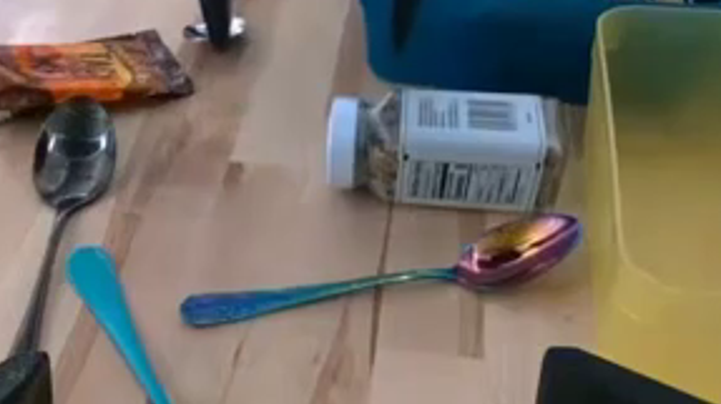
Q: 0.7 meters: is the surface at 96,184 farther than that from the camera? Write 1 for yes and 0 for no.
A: 0
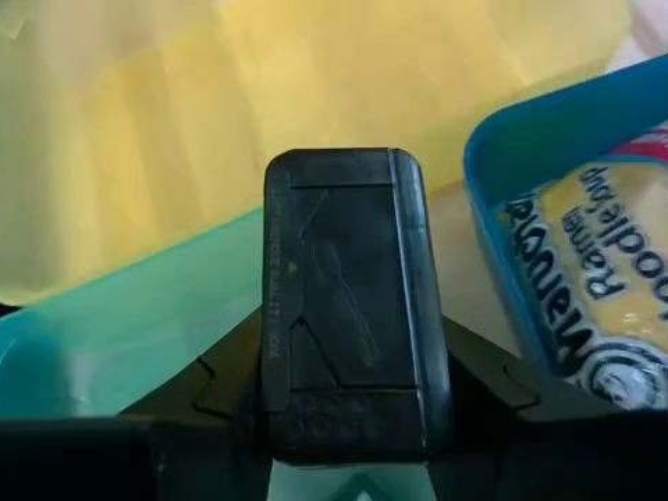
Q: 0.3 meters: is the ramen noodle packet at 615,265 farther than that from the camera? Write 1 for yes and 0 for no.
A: 0
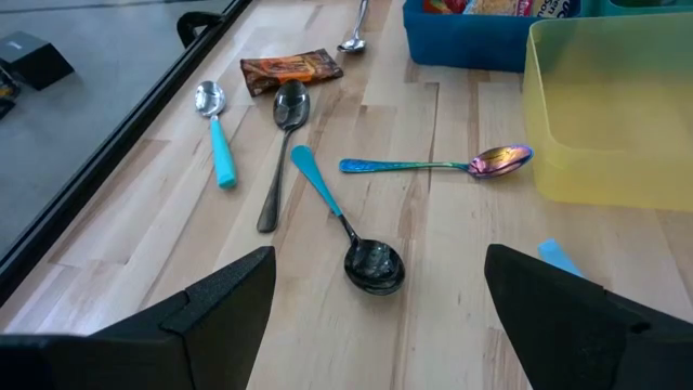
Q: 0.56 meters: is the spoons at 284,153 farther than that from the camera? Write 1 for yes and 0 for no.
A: 0
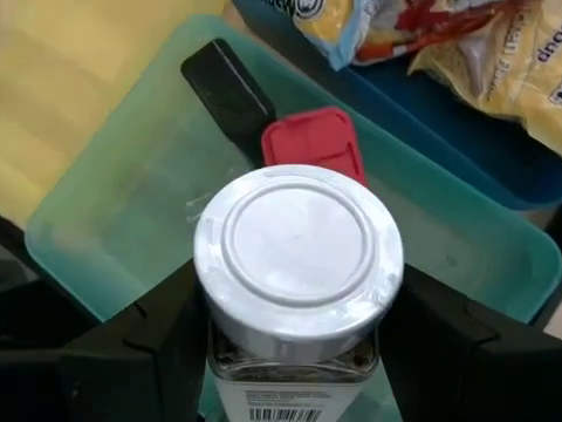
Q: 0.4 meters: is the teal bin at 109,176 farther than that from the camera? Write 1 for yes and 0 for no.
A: 0
